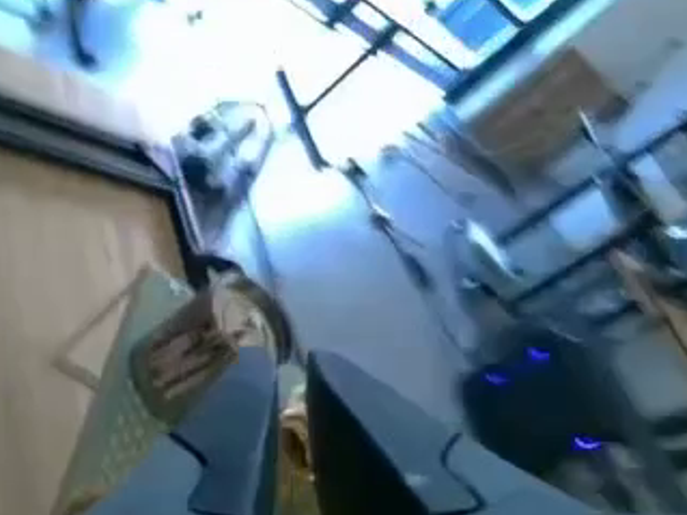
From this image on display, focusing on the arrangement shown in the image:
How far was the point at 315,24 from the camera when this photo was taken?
4.488 metres

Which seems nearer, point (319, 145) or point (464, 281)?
point (319, 145)

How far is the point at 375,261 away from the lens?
11.092 feet

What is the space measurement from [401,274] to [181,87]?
1.393m

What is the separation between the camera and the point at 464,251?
409.5 centimetres

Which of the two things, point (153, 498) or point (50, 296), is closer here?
point (153, 498)

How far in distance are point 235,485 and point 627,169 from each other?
3.895 metres

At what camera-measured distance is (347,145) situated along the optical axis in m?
3.915

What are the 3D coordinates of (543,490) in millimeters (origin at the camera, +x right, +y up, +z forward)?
(18, -21, 67)

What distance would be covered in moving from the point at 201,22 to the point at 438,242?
175.8 cm

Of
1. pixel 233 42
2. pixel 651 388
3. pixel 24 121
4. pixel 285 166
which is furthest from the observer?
pixel 233 42

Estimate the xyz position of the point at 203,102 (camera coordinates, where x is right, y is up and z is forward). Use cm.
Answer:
(-62.4, 68.8, 303.5)

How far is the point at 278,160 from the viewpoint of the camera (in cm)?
323.9

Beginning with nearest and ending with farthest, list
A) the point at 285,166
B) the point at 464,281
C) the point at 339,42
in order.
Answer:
the point at 285,166, the point at 464,281, the point at 339,42

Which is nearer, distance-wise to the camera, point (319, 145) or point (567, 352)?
point (567, 352)

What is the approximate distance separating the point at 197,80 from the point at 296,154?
1.987 feet

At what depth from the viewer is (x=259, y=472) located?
67mm

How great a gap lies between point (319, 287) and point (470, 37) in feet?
10.788

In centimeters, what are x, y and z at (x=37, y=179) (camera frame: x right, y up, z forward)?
(-34.1, 8.7, 73.7)

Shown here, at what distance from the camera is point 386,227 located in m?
3.692

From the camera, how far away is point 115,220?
797mm

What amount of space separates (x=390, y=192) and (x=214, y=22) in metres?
1.330

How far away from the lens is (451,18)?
5244mm
